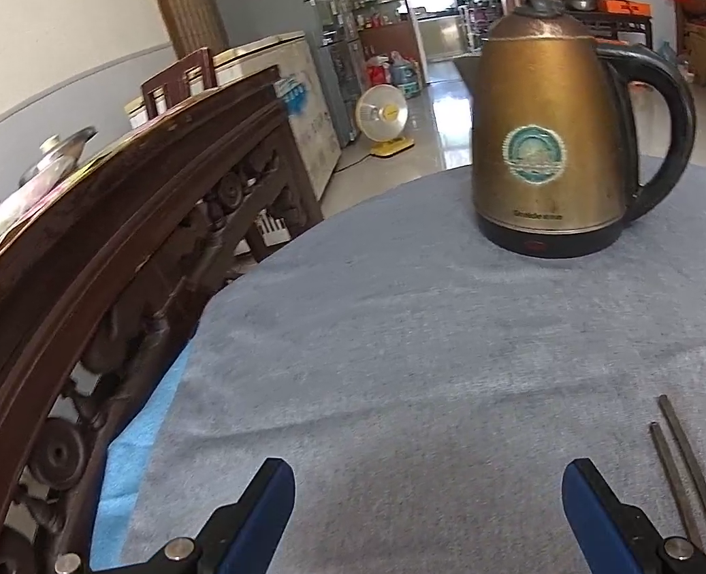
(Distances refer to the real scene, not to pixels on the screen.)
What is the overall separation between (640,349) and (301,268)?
338 millimetres

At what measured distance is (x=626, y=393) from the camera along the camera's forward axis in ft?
0.72

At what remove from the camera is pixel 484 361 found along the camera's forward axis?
0.920ft

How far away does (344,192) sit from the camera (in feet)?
7.17

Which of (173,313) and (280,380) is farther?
(173,313)

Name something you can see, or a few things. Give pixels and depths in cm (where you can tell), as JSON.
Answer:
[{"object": "brass-coloured electric kettle", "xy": [552, 139], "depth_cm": 29.2}, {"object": "carved dark wooden sideboard", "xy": [52, 310]}, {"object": "grey cloth", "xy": [426, 364], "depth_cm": 29.4}]

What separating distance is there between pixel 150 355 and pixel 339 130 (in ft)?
8.21

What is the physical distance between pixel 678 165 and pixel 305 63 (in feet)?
7.36

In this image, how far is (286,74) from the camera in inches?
71.93

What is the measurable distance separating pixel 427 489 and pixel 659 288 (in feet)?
0.82

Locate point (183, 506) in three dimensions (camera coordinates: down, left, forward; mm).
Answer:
(150, 130, 255)

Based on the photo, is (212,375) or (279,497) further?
(212,375)

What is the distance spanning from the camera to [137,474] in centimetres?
28.6

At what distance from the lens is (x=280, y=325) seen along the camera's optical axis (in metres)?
0.39

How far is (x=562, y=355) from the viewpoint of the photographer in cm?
26.2

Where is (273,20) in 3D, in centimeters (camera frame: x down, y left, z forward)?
(-176.6, 59.2, 231.6)

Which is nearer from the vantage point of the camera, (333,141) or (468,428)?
(468,428)

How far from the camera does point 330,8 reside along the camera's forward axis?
262.4cm
